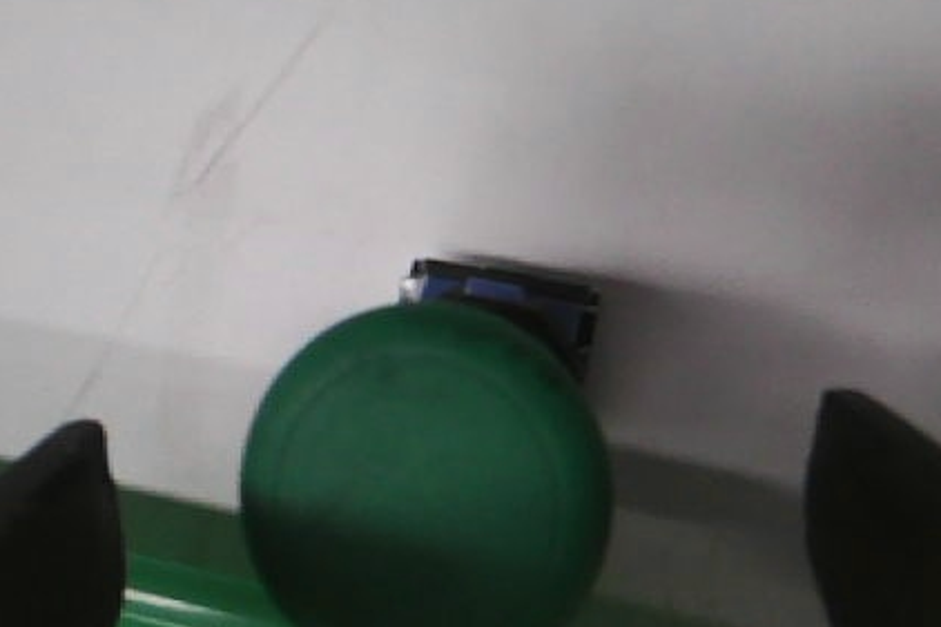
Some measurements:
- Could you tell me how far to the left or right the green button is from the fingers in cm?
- 0.6 cm left.
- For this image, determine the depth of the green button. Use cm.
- Close to 11.3 cm.
